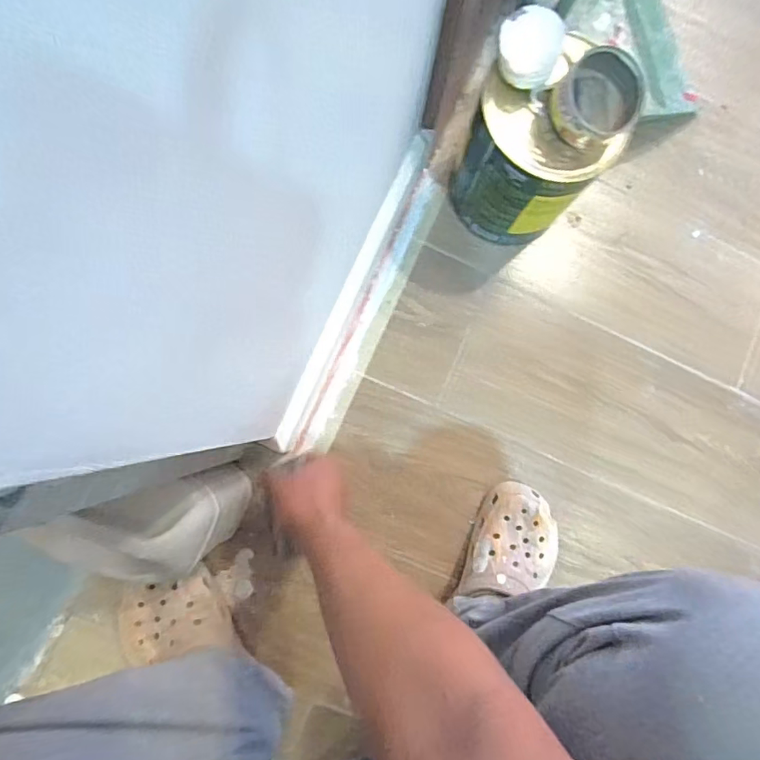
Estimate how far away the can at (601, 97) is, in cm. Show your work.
Edges: (595, 45), (595, 147)
True span ~ 10.4 cm
Apparent span = 147 - 45 = 102 px
Focal length ~ 510 px
Depth = focal length * true span / apparent span = 510 * 10.4 / 102 = 52.0 cm
